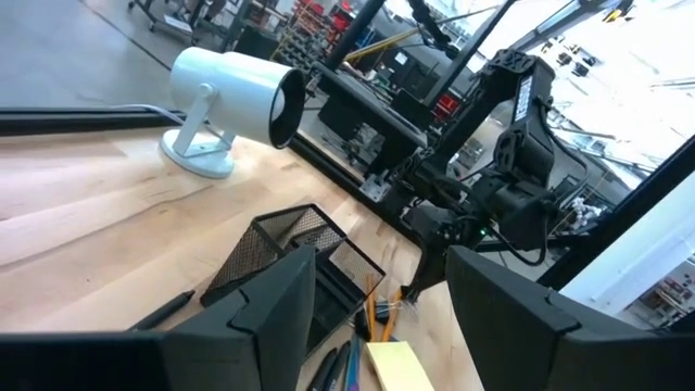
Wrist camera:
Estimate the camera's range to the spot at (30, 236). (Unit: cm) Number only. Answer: 26.7
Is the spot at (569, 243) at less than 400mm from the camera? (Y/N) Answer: N
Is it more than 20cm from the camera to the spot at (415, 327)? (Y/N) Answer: Y
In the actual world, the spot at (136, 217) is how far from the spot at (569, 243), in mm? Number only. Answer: 745
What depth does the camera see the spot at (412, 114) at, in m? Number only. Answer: 1.266
